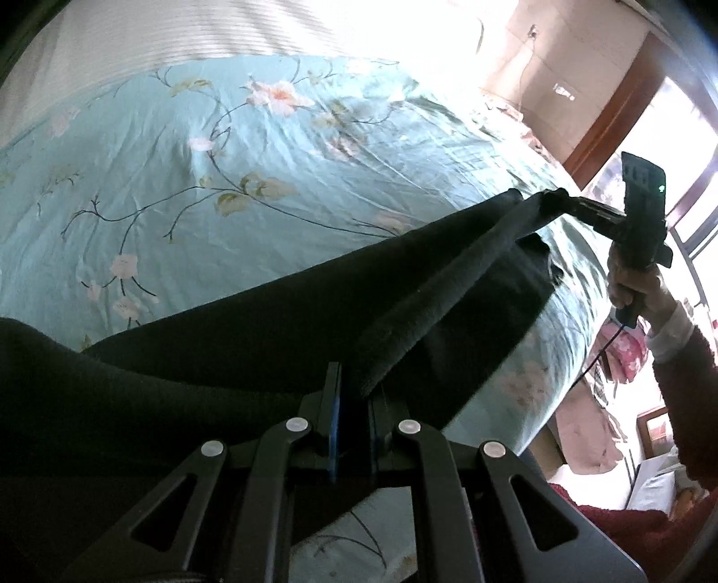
What is the distance between the camera and point (x=331, y=202)? In millimetres, please. Reply in plain English.
Its depth is about 247 mm.
Looking at this photo, would you say point (x=340, y=231) is nearer to the camera than point (x=565, y=281)?
Yep
Relative to the camera, is point (x=346, y=62) nearer than point (x=499, y=324)?
Nope
Is point (x=516, y=266) more remote from the camera than point (x=464, y=311)?
Yep
